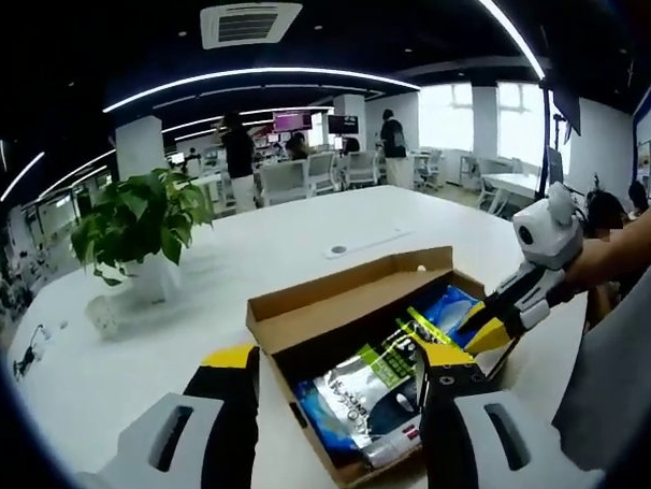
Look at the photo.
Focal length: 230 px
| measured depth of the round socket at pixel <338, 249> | 59.6 centimeters |
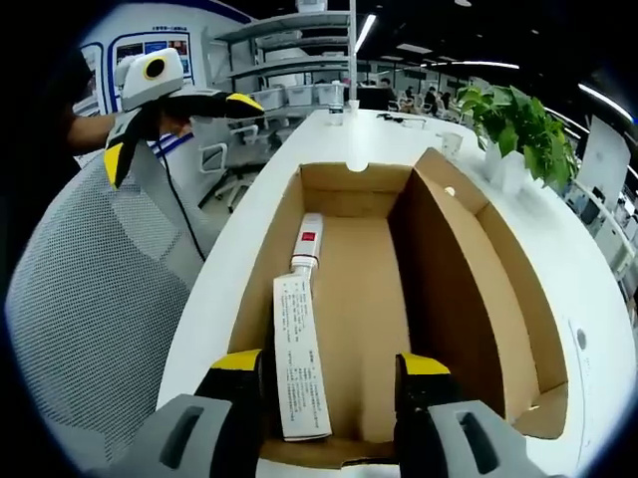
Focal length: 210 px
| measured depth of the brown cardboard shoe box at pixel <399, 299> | 21.3 centimeters |
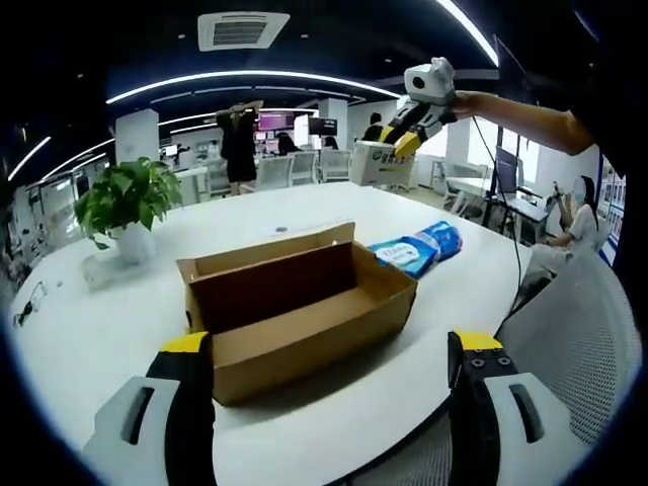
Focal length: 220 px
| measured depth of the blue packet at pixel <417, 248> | 48.1 centimeters |
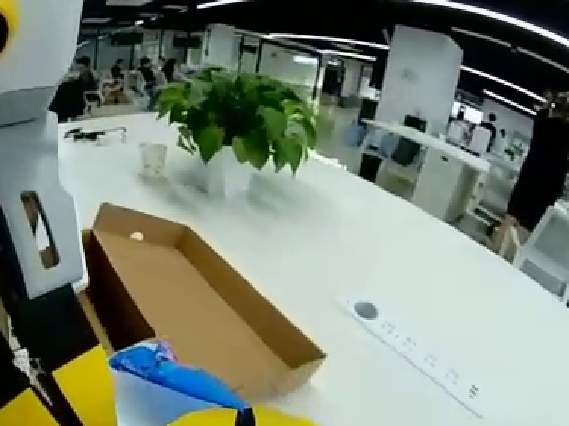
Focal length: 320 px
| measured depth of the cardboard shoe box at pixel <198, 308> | 34.2 centimeters |
